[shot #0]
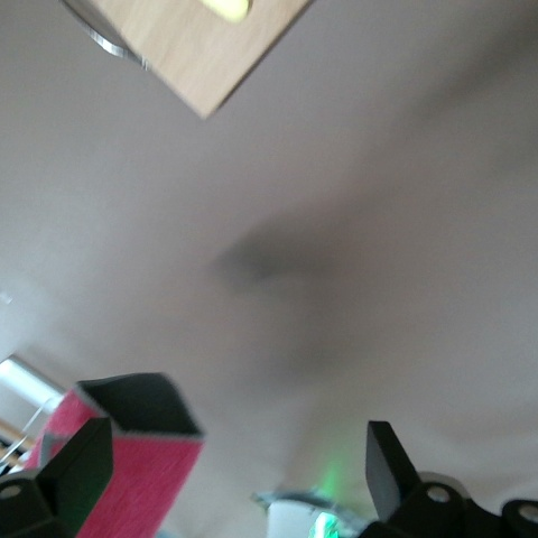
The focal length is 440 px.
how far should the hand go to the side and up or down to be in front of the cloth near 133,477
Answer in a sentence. Along its own axes, the gripper should go toward the cloth near 133,477 by 5.9 centimeters to the left and 5.1 centimeters down.
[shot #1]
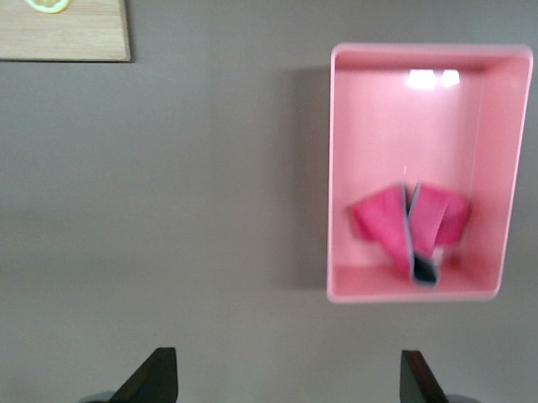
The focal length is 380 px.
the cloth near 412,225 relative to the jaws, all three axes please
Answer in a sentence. My fingers reach the cloth near 412,225 once I move 15.2 centimeters to the right, 0.6 centimeters up and 39.3 centimeters forward.
